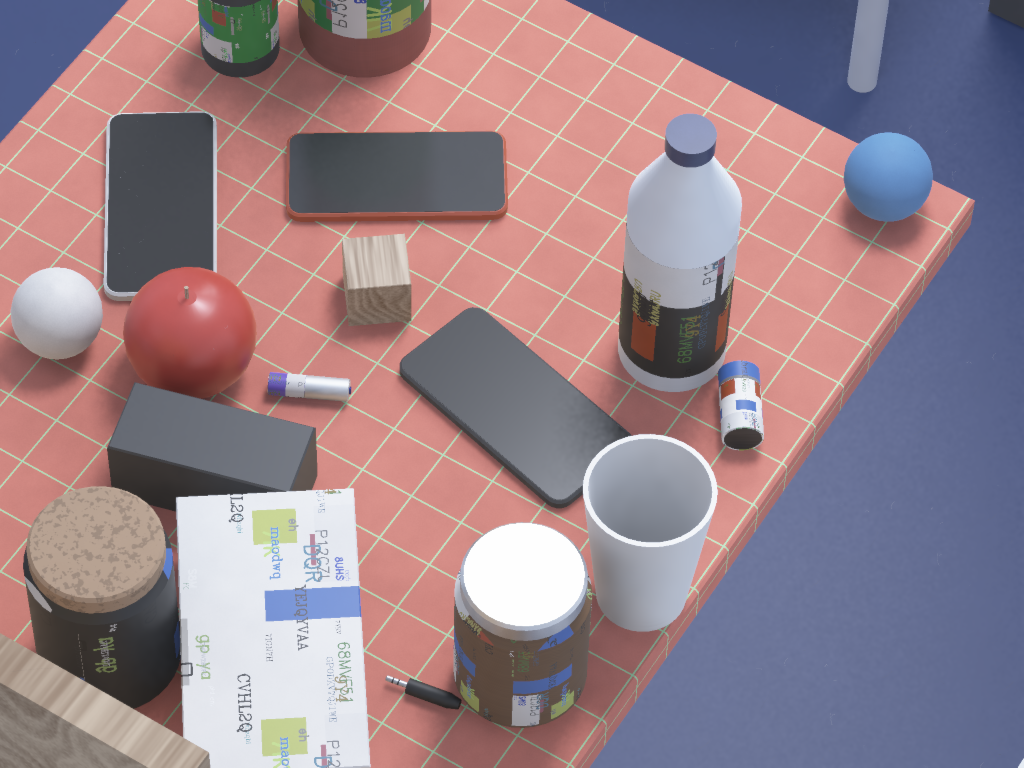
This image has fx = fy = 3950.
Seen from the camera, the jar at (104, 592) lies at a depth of 7.3 feet.
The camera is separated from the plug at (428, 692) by 7.6 feet.
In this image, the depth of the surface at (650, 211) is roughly 7.6 feet.
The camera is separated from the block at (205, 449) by 7.7 feet.
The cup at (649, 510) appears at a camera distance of 7.7 feet.
